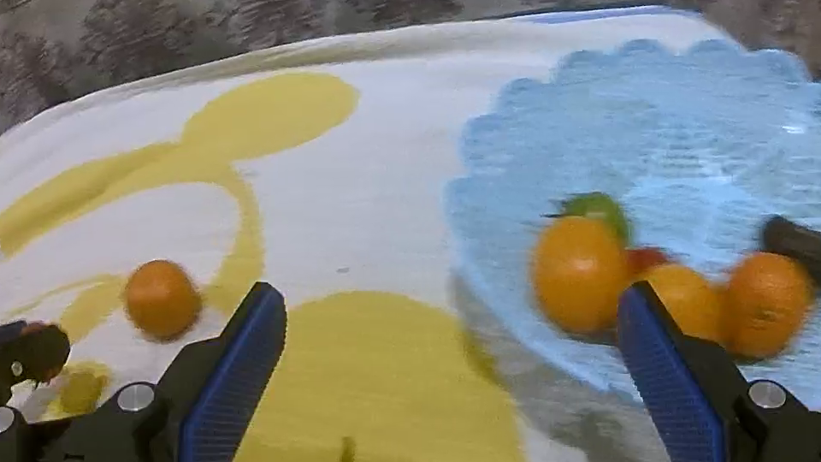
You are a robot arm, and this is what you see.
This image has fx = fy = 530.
I'm curious how wide the orange at (578, 255) is. Answer in a sentence.
=> Side to side, the width of the orange at (578, 255) is about 34mm.
Who's farther from the camera here, the orange at (578, 255) or the pale blue lattice basket? Answer in a sentence.
=> In this photo, of the orange at (578, 255) and the pale blue lattice basket, the more distant one is the pale blue lattice basket.
If you stretched a string from the orange at (578, 255) straight to the pale blue lattice basket at (711, 139), how long would it be? Answer in a sentence.
=> The segment joining the orange at (578, 255) and the pale blue lattice basket at (711, 139) has a length of 137mm.
